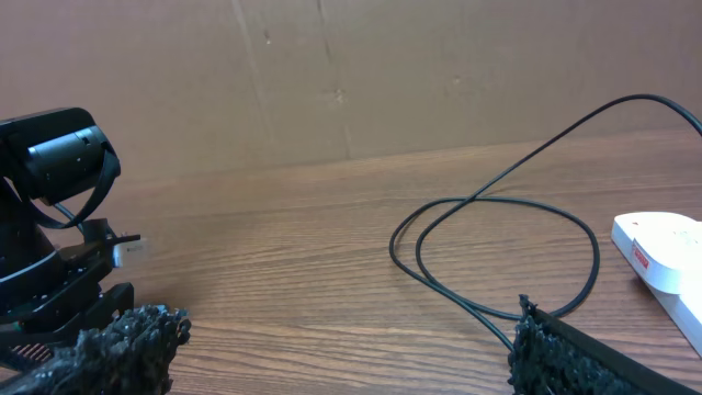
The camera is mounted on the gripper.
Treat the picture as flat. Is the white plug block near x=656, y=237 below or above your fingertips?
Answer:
The white plug block near x=656, y=237 appears above the fingertips in the picture.
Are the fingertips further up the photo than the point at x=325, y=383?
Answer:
Yes.
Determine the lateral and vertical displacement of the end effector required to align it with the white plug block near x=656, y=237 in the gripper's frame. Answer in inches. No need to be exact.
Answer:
Go 10 inches to the right and 3 inches down.
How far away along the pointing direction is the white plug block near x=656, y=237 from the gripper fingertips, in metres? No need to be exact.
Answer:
0.17 metres more.
